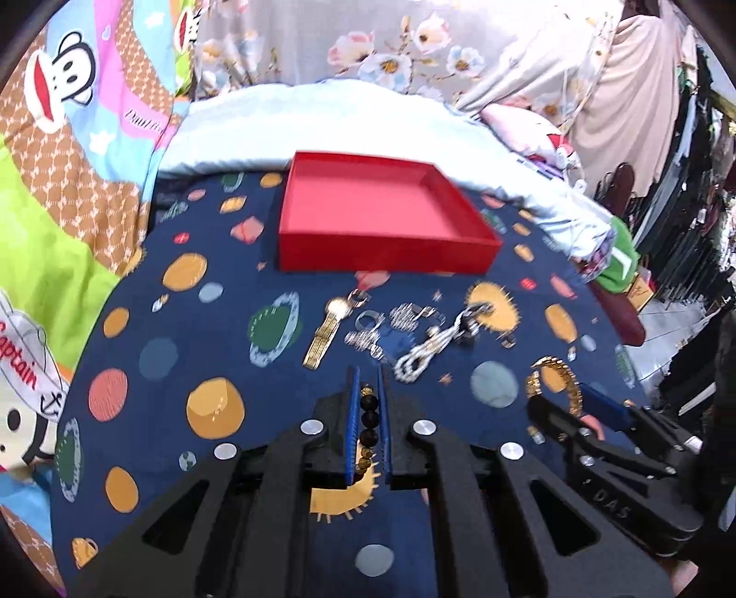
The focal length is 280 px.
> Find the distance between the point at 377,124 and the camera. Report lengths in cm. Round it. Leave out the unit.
64
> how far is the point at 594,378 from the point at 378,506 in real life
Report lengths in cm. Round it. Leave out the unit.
28
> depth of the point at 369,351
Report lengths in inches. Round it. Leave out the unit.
9
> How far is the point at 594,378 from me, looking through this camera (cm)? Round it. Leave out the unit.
25
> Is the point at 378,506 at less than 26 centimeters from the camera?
yes
